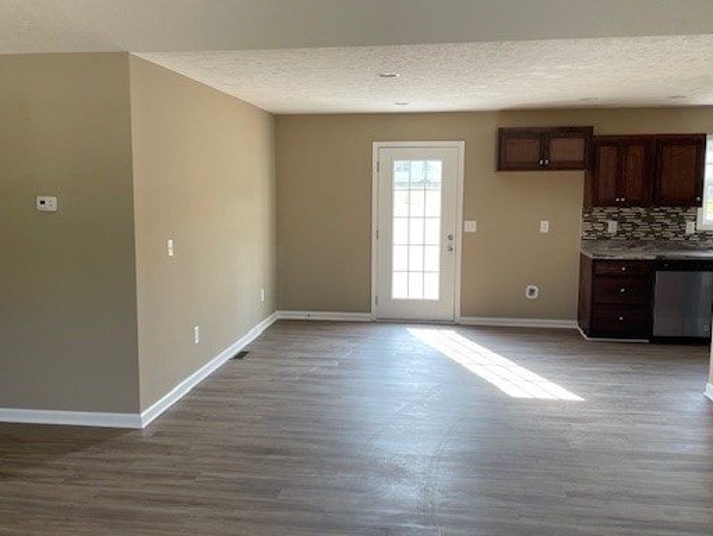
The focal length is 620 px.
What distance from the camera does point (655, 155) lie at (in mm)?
6256

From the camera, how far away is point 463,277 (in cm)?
699

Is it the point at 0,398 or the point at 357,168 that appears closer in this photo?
the point at 0,398

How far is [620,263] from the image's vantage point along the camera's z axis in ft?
20.0

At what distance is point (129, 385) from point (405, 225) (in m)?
3.95

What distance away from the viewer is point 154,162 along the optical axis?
3.92 m

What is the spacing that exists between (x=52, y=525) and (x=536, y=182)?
221 inches

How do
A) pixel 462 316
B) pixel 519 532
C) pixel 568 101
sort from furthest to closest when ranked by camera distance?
1. pixel 462 316
2. pixel 568 101
3. pixel 519 532

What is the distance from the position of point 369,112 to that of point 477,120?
117 cm

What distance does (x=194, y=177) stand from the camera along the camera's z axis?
4577mm

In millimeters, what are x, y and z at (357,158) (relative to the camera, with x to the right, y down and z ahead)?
(12, -1227, 6960)

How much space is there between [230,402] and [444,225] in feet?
11.6

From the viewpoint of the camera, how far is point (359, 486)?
3101 millimetres

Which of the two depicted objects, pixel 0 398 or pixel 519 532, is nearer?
pixel 519 532

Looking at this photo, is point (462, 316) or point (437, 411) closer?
point (437, 411)

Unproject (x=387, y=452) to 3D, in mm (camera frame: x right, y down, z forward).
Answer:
(173, 1050, 3509)

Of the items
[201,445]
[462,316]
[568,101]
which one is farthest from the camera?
[462,316]

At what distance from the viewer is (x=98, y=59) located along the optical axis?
142 inches

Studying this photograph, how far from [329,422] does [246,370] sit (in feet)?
4.51

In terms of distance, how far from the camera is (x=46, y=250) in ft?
12.4

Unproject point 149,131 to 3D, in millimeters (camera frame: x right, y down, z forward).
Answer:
(-1297, -854, 3851)

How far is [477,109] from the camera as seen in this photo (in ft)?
21.5

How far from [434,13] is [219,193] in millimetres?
2548
